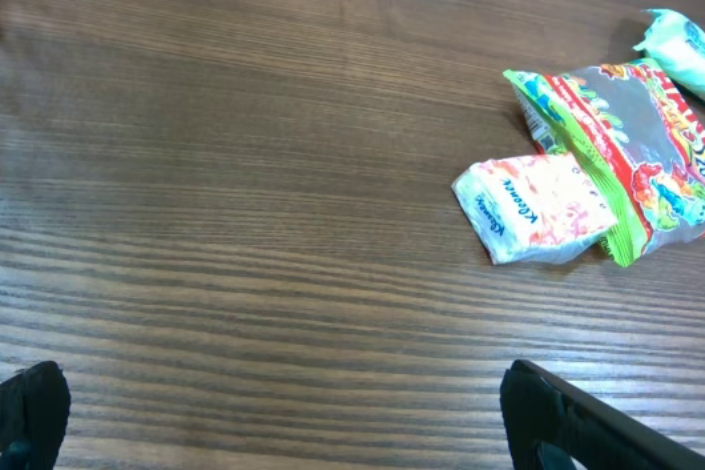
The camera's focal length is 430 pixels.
Distance of the candy bag at (x=609, y=115) from the lens, in centimeters? Return JSON.
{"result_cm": 25.4}
Distance of the wipes packet at (x=677, y=44) from the lens, in centimeters? Return JSON.
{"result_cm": 32.8}
to point at the candy bag at (x=609, y=115) how must the gripper move in left right and up down
[centimeters] Return JSON. Positive means right and down.
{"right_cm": 19.0, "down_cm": -2.2}
